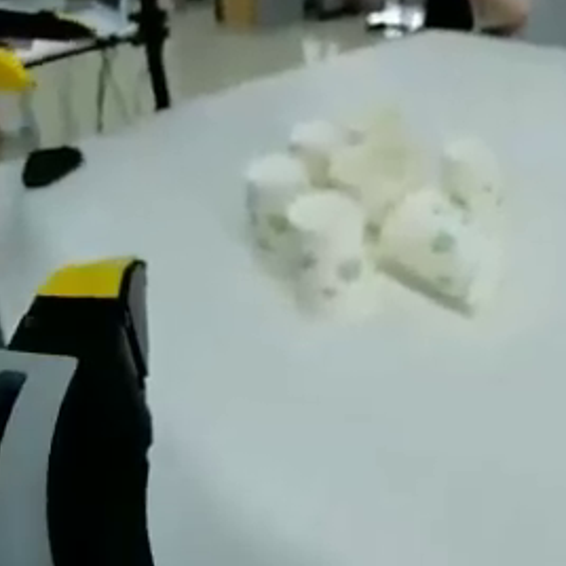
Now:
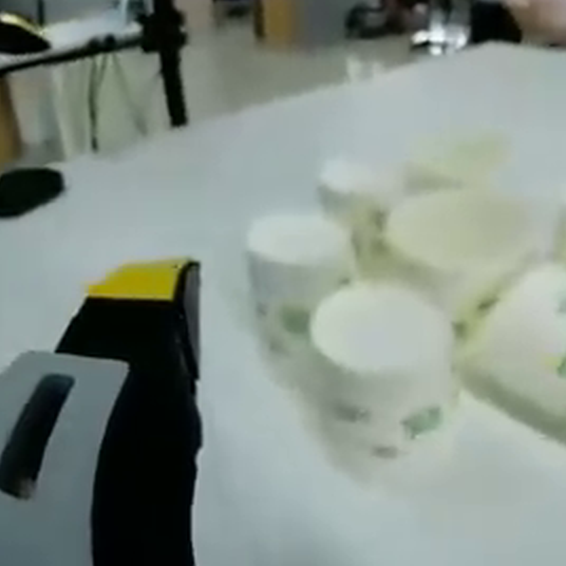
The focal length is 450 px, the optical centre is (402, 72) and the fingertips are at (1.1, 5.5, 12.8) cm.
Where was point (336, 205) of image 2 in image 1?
[308, 171]
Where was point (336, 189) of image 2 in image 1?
[306, 157]
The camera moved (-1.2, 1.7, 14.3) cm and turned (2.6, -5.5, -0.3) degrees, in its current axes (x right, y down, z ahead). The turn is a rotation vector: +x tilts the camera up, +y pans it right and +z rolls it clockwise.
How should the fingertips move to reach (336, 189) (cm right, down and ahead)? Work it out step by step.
Match in image 1: (306, 157)
Lens distortion: too large to triangulate
Depth by eye ≈ 25.8 cm
Right of the camera ≈ -3.9 cm
Down from the camera ≈ 6.9 cm
From the fingertips = (right, down, depth) - fingertips = (-3.9, 6.9, 25.8) - (1.1, 5.5, 12.8) = (-5.0, 1.4, 13.0) cm
Would the fingertips close on that exact spot? no
